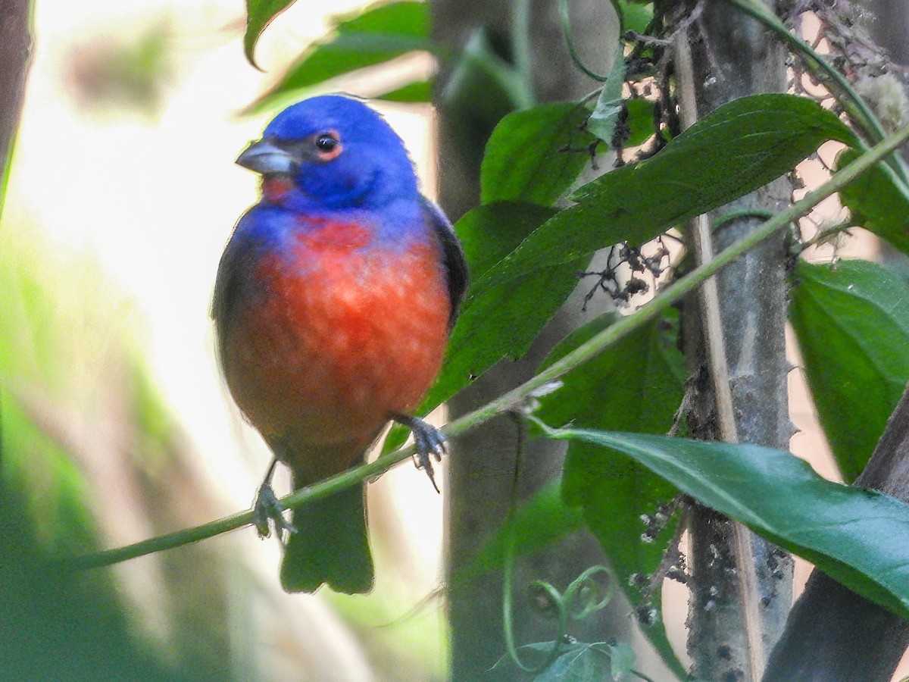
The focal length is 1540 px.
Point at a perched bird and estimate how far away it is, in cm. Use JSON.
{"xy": [332, 317], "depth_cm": 36.3}
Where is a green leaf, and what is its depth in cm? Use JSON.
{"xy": [681, 179], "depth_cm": 32.3}
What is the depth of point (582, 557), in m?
0.406
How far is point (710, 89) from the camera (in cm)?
36.6
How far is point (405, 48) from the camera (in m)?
0.414
